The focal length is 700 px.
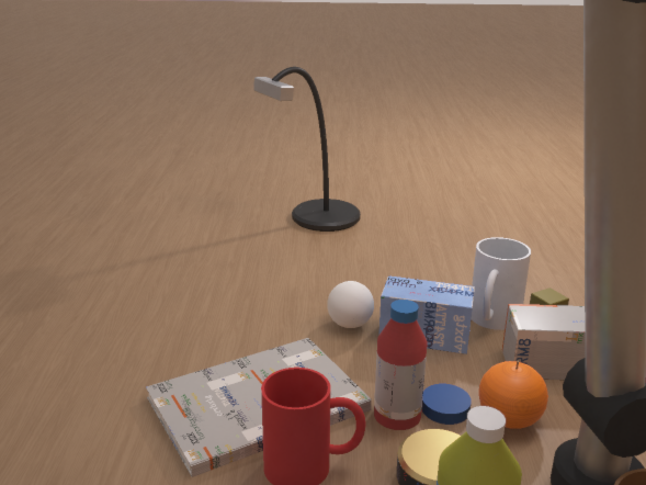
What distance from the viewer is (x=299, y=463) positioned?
70.4cm

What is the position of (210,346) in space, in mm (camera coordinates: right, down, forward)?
(-154, 141, 960)

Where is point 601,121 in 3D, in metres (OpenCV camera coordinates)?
(0.212, -0.092, 0.535)

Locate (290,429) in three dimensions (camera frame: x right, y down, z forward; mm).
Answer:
(-32, 182, 686)

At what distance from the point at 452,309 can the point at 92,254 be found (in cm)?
64.3

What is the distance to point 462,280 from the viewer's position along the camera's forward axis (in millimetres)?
1142

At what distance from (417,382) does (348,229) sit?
22.39 inches

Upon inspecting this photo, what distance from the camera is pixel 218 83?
2466 millimetres

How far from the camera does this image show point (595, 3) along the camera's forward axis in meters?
0.501

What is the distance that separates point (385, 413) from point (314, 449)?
0.129 meters

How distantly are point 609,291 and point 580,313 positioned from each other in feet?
1.071

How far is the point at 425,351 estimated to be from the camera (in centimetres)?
77.8

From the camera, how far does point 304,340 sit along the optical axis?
0.945 meters

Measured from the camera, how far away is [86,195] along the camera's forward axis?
1468 millimetres

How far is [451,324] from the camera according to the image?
0.935 metres

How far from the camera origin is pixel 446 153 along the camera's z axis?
5.781 ft
